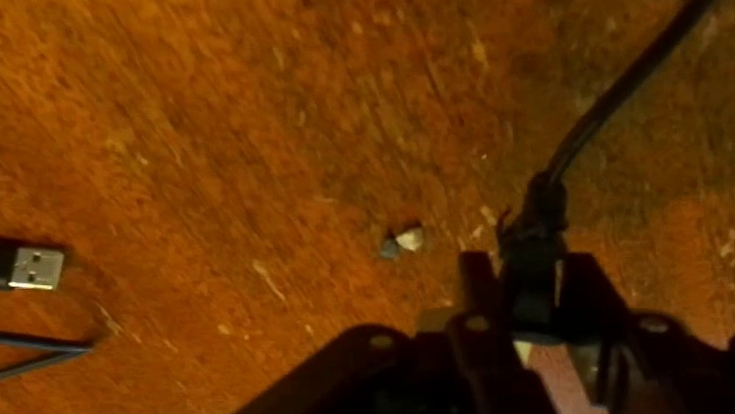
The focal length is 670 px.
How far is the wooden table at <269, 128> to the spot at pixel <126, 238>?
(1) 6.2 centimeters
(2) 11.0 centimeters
(1)
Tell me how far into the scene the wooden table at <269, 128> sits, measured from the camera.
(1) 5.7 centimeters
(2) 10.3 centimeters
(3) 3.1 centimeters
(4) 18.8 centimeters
(4)
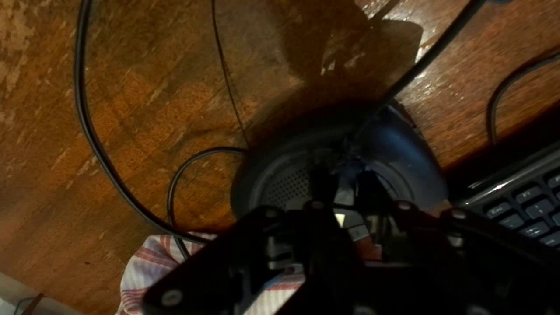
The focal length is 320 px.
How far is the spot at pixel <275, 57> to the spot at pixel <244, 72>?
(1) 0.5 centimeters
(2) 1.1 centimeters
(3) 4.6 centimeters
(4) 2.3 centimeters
(4)
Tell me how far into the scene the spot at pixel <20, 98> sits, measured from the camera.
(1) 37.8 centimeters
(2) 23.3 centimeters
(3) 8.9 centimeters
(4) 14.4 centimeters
(2)
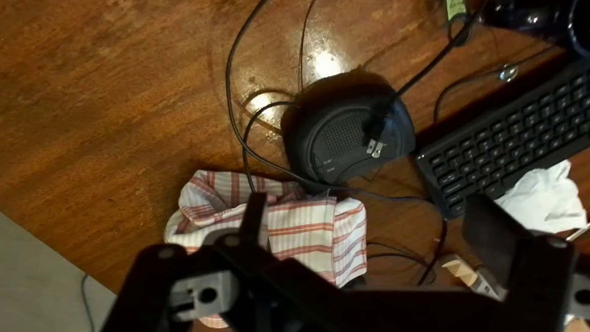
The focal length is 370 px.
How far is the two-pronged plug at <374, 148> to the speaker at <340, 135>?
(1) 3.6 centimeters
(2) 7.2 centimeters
(1)
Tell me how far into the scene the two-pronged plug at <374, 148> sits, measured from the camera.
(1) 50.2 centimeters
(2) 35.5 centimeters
(2)
